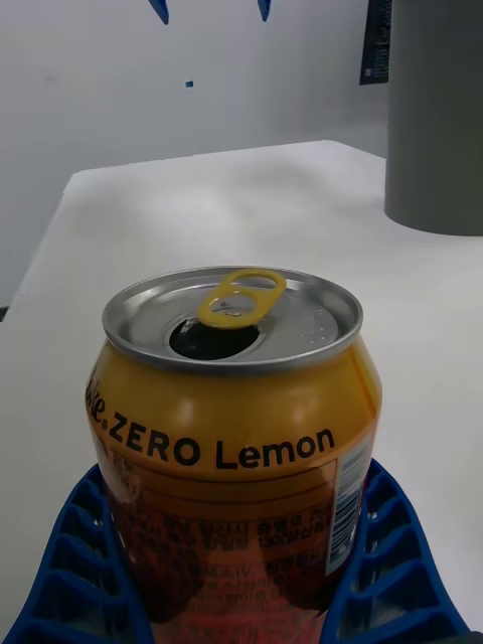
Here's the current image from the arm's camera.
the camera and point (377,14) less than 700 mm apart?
no

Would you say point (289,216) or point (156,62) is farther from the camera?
Point (156,62) is more distant.

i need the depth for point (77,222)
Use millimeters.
Close to 582 mm.

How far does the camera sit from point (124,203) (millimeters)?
Roughly 649 mm.

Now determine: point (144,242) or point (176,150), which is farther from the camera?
Point (176,150) is the more distant one.

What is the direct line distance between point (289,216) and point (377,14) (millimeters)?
I get 1370 mm.

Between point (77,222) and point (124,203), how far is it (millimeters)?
Roughly 97 mm in a straight line.

